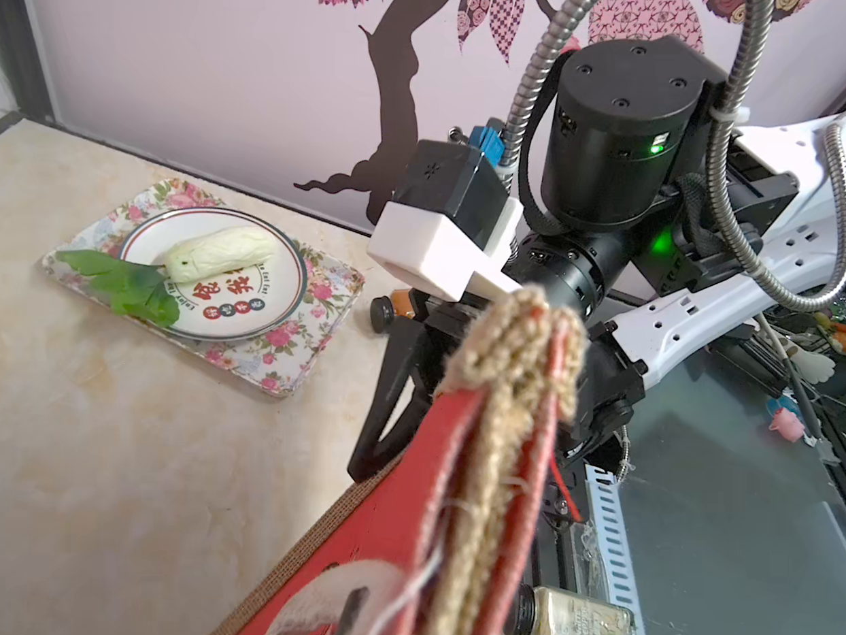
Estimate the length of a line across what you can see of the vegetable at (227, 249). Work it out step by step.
Physical size ≈ 12.2 cm
Opposite edges: (165, 267), (273, 237)
Apparent size = √((273 − 165)² + (267 − 237)²) = 112 px
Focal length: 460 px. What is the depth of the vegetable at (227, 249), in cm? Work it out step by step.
Depth = focal length × physical size ÷ apparent size = 460 × 12.2 ÷ 112 = 50.1 cm
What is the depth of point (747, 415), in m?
0.70
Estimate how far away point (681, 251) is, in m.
0.26
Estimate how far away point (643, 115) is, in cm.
18.7
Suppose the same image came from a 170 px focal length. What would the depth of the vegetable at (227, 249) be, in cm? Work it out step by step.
Depth = focal length × physical size ÷ apparent size = 170 × 12.2 ÷ 112 = 18.5 cm
